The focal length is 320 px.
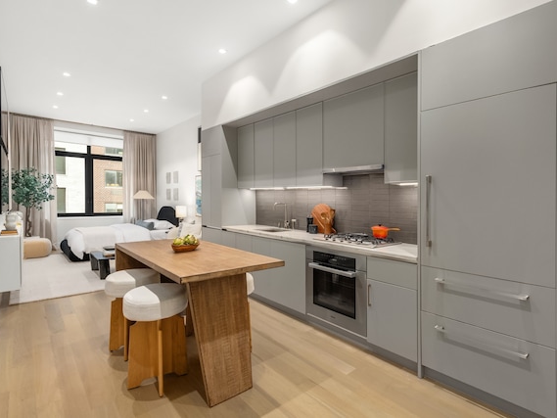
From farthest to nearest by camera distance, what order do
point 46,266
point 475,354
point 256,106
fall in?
1. point 46,266
2. point 256,106
3. point 475,354

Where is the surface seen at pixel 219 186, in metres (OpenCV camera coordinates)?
(-0.80, -0.31, 4.37)

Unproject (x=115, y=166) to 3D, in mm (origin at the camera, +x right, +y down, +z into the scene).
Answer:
(-4480, -1155, 8884)

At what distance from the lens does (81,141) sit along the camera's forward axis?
836cm

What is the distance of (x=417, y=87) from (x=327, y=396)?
7.34 ft

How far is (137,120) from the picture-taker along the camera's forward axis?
25.2ft

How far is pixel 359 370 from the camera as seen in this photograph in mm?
2349

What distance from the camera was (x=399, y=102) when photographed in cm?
260

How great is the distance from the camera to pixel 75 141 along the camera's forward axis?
8.29 meters

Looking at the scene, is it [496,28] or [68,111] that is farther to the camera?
[68,111]

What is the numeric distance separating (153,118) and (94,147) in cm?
228

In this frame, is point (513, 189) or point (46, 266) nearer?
point (513, 189)

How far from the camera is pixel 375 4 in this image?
8.33ft

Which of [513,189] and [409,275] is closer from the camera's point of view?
[513,189]

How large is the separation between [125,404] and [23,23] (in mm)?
3934

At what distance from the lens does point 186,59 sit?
13.9 feet

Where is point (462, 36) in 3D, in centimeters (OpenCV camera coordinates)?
(115, -108, 200)

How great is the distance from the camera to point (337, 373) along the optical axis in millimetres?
2309

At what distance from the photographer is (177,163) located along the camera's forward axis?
26.5 feet

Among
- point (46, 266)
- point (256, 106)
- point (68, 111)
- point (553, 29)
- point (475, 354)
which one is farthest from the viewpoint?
point (68, 111)

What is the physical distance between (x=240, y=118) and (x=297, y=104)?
938mm

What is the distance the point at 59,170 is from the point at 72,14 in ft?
19.8

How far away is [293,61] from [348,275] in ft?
7.35
